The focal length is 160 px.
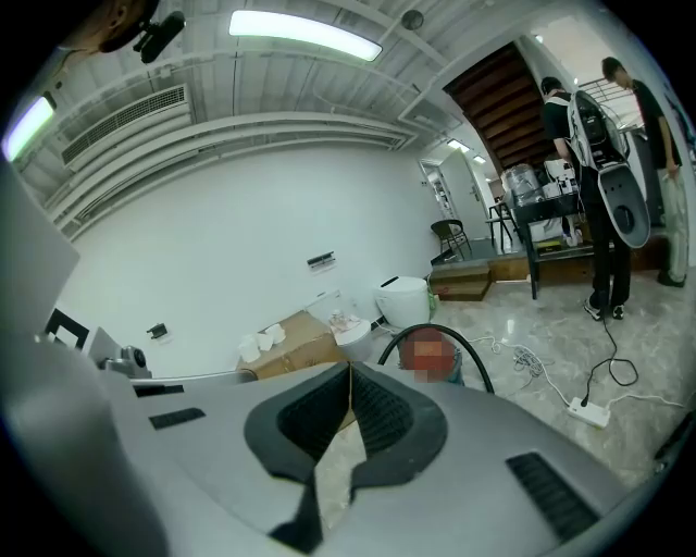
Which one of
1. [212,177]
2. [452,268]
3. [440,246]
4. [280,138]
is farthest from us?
[440,246]

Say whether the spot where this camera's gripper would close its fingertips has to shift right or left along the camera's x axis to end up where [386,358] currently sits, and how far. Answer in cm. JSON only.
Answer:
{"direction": "right", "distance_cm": 20.1}

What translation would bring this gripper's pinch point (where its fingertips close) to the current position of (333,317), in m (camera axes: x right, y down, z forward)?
(-0.127, 0.227, 1.144)

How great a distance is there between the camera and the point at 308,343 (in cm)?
78.1

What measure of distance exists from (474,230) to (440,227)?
4.657ft

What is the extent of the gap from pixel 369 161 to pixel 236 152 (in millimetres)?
1817

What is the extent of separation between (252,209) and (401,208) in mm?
2081

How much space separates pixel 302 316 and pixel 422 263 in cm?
203.6

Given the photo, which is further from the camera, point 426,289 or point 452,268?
point 452,268

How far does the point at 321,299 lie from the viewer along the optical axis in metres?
1.470

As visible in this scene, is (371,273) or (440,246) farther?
(440,246)

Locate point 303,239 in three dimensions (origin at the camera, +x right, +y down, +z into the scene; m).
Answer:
(-0.491, -0.431, 1.667)

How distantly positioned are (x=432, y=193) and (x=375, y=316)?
2.777m

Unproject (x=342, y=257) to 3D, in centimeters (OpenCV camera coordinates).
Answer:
(-9.9, -26.9, 186.0)

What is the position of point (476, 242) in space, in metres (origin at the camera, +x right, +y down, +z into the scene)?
(2.576, -0.795, 2.841)

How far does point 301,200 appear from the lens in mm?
1682

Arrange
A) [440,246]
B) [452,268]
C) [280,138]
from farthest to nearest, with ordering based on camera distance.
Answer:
[440,246] → [452,268] → [280,138]

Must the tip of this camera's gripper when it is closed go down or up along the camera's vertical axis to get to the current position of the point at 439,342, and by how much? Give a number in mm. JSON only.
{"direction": "down", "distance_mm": 239}

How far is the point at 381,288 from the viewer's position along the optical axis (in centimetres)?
181.0

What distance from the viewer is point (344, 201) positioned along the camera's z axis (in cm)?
193.0

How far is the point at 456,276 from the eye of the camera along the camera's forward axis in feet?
6.594

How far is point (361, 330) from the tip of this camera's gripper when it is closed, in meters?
1.160

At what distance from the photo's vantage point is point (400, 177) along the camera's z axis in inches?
98.10

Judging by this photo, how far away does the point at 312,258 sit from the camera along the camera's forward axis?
5.475 feet

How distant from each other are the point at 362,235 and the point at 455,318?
1.415 meters

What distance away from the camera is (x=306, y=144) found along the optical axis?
1742 millimetres

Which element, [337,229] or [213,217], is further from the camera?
[337,229]
